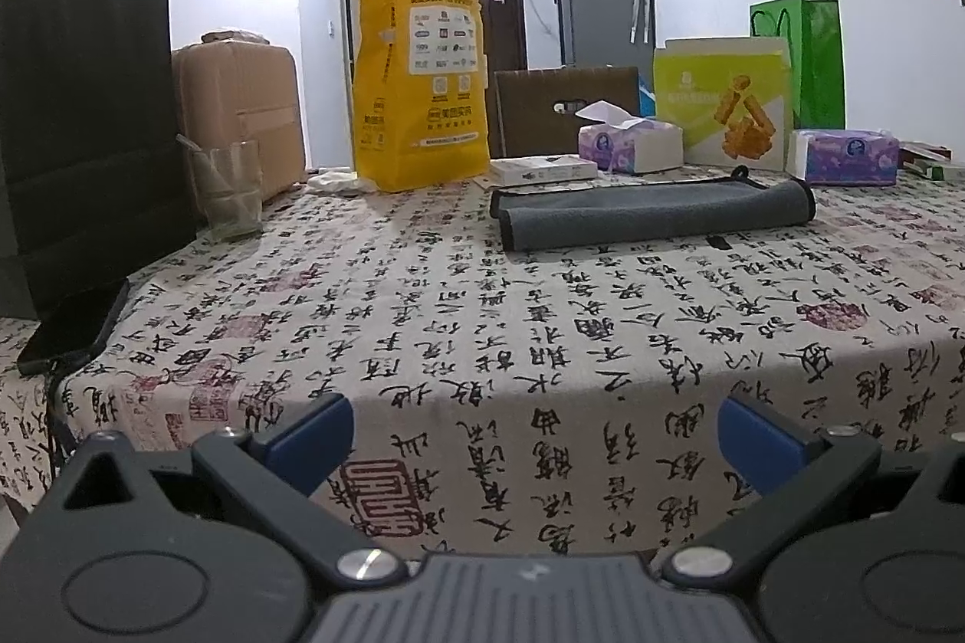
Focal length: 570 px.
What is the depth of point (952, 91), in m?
0.89
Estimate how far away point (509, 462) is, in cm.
27.0
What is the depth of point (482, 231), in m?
0.55
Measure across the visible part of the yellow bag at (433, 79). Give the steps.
Real size ≈ 20.1 cm
Endpoints: (353, 81), (488, 78)
Size in the image = √((488 - 353)² + (81 - 78)²) = 135 px
